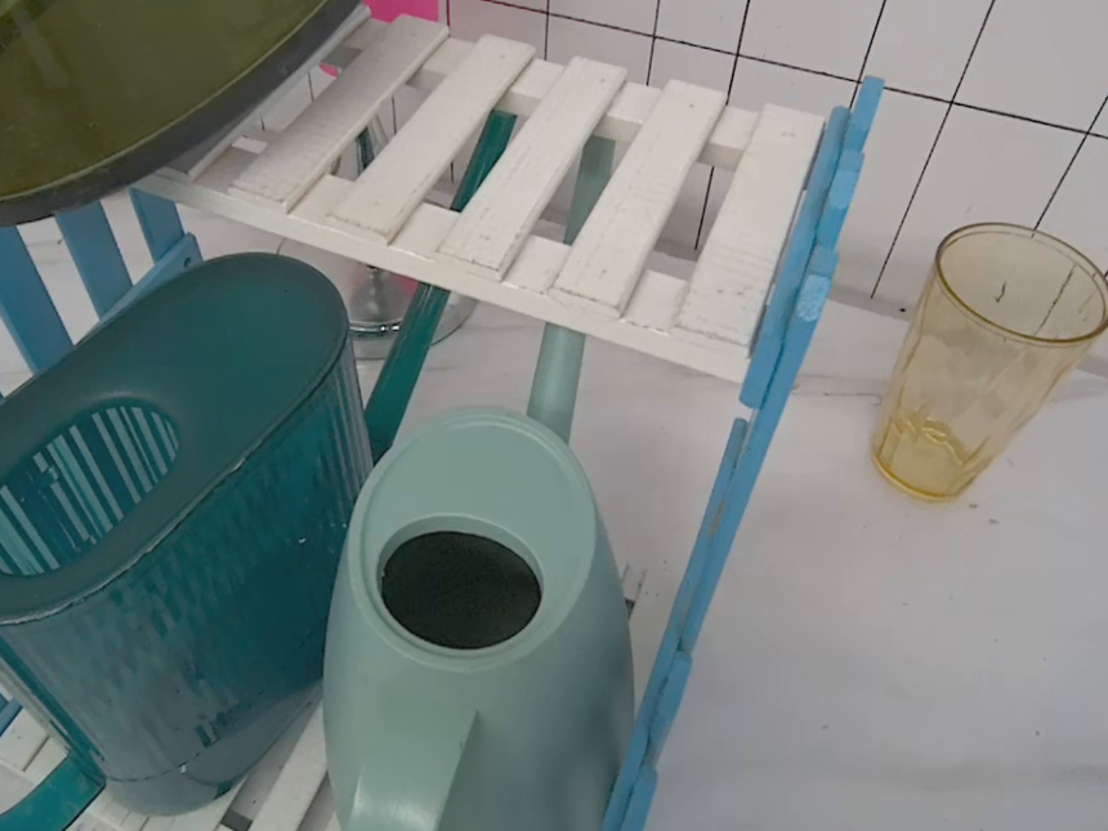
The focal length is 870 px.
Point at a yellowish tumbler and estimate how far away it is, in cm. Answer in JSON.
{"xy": [1019, 284], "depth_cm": 46.5}
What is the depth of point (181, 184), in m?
0.24
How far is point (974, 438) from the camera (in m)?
0.47
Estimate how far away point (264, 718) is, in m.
0.38
